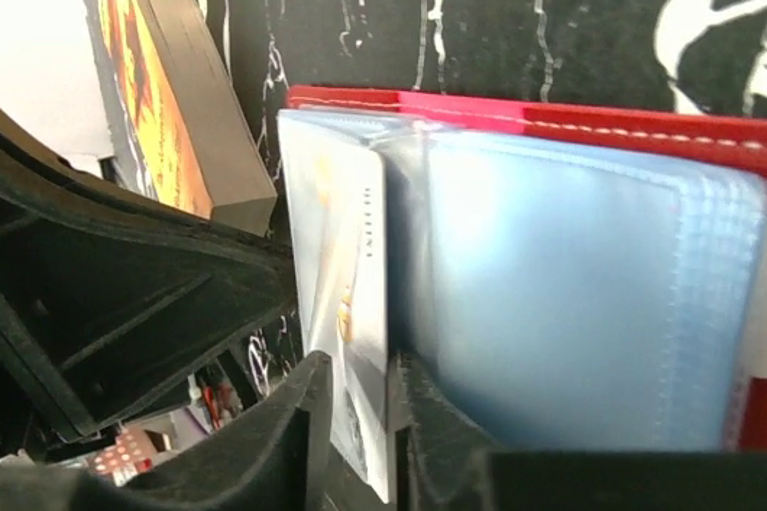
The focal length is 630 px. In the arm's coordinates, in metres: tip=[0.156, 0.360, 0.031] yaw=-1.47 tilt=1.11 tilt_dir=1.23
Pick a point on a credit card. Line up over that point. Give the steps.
Credit card: at (333, 269)
Where the gripper would land: (357, 364)
Gap right in the image ≈ -0.012 m
Gap up in the image ≈ 0.019 m
Image right, in the arm's axes = (cos(yaw), sin(yaw)) = (cos(-1.47), sin(-1.47)) = (0.101, -0.995)
Image up, in the arm's axes = (-sin(yaw), cos(yaw)) = (0.995, 0.101)
Move = gap right · image right + gap up · image up = -0.012 · (0.101, -0.995) + 0.019 · (0.995, 0.101) = (0.018, 0.014) m
New position = tip + move = (0.156, 0.360) + (0.018, 0.014) = (0.174, 0.374) m
Length of the move = √(0.018² + 0.014²) = 0.023 m
Lined up to begin with (within 0.02 m)? 0.023 ≥ 0.02, so no
